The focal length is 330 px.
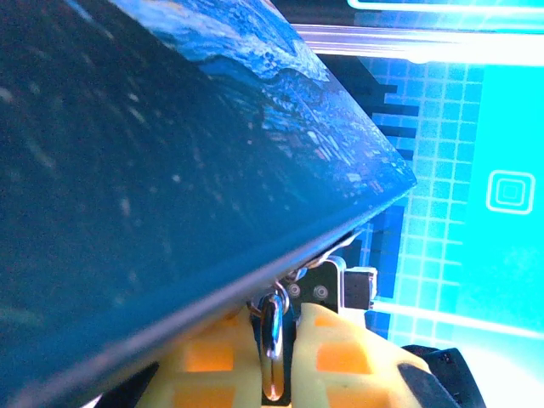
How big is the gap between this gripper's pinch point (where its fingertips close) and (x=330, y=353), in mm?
28

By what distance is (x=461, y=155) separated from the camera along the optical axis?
2.020 ft

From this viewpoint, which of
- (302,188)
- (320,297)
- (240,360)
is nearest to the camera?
(240,360)

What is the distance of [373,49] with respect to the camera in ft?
2.09

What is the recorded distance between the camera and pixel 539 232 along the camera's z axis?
582mm

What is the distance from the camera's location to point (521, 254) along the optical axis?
58.5 centimetres

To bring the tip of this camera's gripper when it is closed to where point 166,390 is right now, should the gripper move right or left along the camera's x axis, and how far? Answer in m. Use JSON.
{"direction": "left", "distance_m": 0.019}

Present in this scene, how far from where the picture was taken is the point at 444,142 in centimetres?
62.2

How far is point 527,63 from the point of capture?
596 millimetres

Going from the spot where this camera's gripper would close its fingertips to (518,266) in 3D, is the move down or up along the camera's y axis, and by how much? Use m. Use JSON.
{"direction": "down", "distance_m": 0.078}

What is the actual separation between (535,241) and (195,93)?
2.332 feet

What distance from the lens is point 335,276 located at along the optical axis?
0.679 ft

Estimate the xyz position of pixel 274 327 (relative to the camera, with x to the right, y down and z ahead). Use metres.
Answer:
(0.001, 0.029, 0.077)

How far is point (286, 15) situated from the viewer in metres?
0.63

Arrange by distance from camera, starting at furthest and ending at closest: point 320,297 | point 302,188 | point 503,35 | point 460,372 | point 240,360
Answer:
1. point 503,35
2. point 460,372
3. point 320,297
4. point 302,188
5. point 240,360

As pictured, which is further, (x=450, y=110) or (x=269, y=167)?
(x=450, y=110)

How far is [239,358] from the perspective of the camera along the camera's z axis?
0.213 feet

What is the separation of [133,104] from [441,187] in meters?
0.66

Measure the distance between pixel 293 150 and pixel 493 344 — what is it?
0.68m

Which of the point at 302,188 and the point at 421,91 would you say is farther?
the point at 421,91

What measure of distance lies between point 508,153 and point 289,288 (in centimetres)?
59.1

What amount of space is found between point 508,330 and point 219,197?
710 mm

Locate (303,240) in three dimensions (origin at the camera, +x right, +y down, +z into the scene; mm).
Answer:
(7, 8, 74)

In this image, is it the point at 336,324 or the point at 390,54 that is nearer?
the point at 336,324

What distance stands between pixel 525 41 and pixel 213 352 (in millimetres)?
756

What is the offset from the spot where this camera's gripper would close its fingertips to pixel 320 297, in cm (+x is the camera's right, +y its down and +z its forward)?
(3.0, 2.5, 11.6)

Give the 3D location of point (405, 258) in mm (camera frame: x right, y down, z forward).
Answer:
(252, 104, 619)
